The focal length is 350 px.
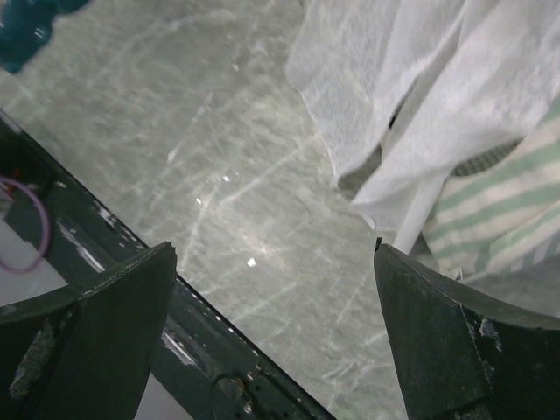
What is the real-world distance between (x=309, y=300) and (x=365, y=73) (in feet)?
0.773

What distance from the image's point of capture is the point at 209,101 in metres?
0.440

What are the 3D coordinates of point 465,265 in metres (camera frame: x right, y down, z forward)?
(0.143, 0.046, 0.275)

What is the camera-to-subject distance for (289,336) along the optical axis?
380 mm

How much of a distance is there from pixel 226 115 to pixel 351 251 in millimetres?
226

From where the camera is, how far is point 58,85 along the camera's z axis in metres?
0.531

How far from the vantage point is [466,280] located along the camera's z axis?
308 millimetres

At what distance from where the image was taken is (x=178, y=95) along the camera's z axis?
45.6 centimetres

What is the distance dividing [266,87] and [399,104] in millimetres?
210

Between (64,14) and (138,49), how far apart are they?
0.567 feet

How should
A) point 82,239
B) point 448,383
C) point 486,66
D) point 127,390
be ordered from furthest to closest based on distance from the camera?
point 82,239
point 486,66
point 127,390
point 448,383

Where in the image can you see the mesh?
(411, 105)

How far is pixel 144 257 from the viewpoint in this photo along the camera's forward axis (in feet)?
0.397

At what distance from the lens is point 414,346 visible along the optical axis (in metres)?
0.103

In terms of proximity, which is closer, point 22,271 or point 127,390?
point 127,390

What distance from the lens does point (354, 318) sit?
1.180 feet

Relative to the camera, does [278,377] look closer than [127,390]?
No

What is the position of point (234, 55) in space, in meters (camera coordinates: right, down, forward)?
(-0.067, -0.194, 0.436)
